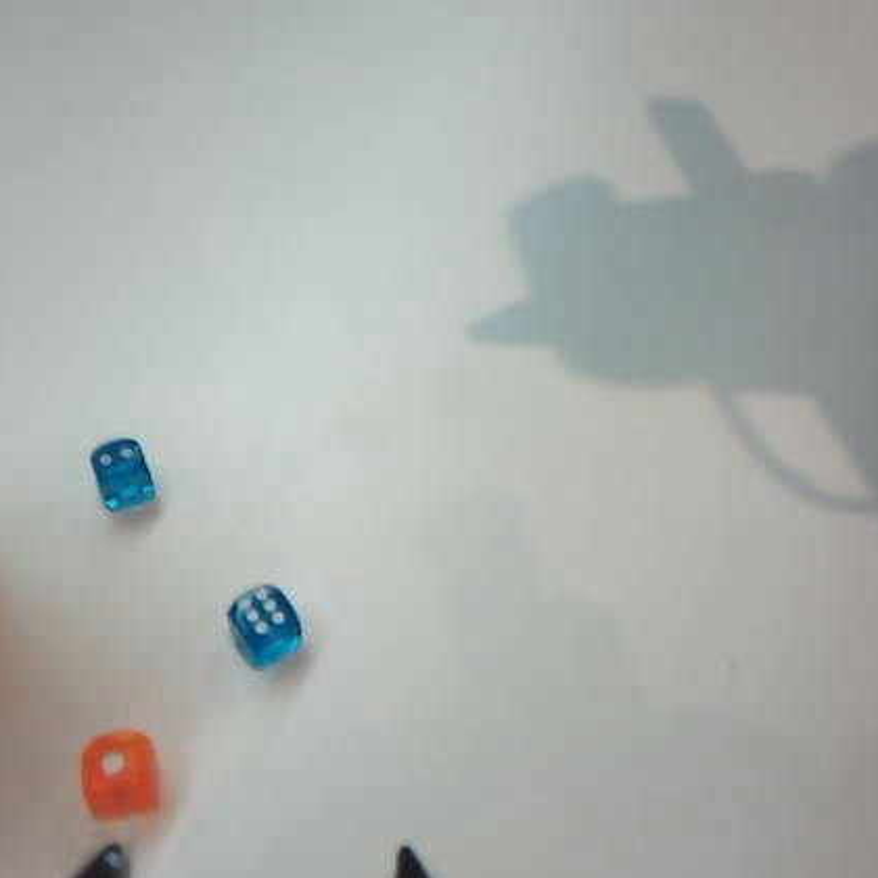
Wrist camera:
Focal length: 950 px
With the gripper camera view in mind, would the orange die near (118, 772) be wider than 0.9 inches?
A) No
B) Yes

A

Is the orange die near (118, 772) positioned on the right or on the left of the blue die near (262, 617), as seen in the image?
A) left
B) right

A

Is the gripper opening of 1 inch too narrow to fit around the blue die near (262, 617)?
A) Yes
B) No

B

Image question: is the orange die near (118, 772) up or down from the blue die near (262, 617)?
A) up
B) down

B

